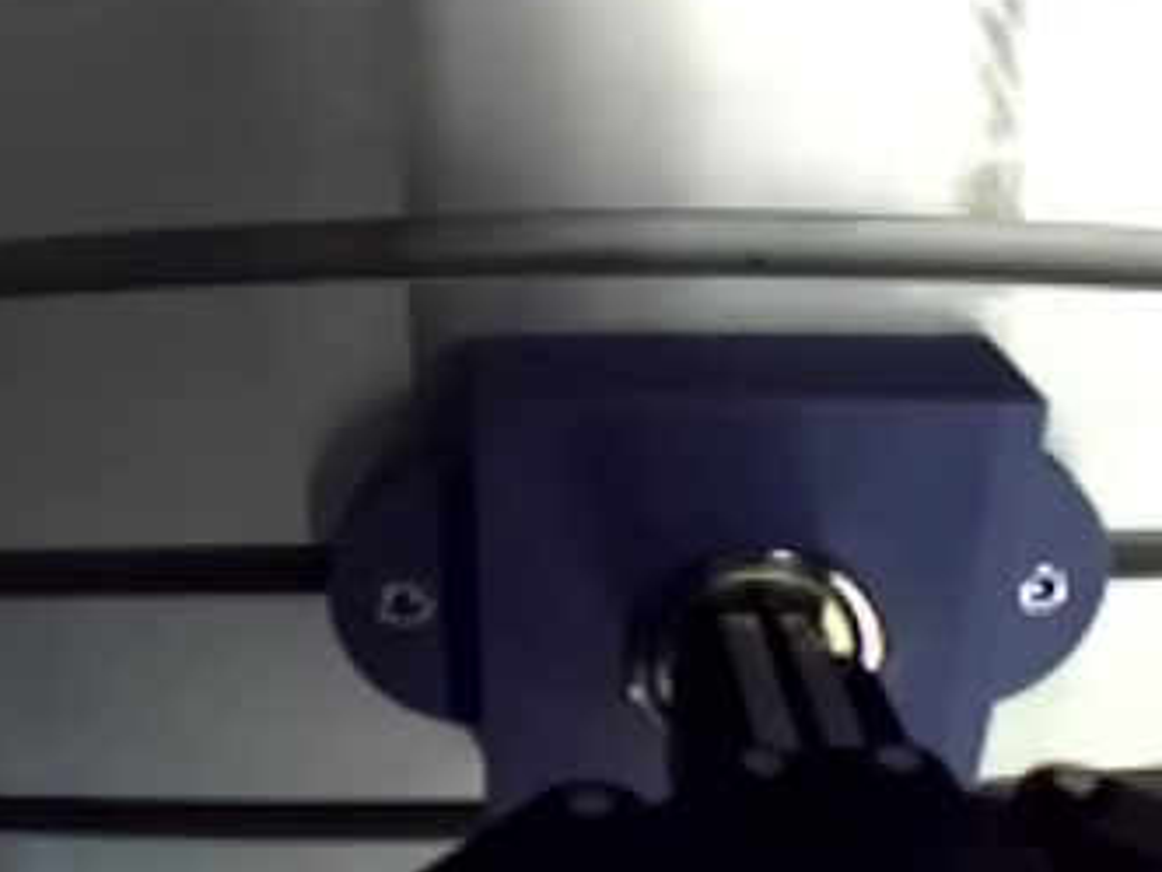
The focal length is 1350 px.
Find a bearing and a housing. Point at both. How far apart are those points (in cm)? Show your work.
Bearing: at (852, 611), depth ≈ 17.5 cm
Housing: at (575, 481), depth ≈ 17.0 cm
Offset across the image ≈ 4.1 cm
Depth offset = 17.5 − 17.0 = 0.5 cm
Total distance = √(offset across the image² + depth offset²) = √(4.1² + 0.5²) = 4.1 cm
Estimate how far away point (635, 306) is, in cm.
18.4
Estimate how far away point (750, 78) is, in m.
0.168
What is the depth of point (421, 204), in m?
0.176
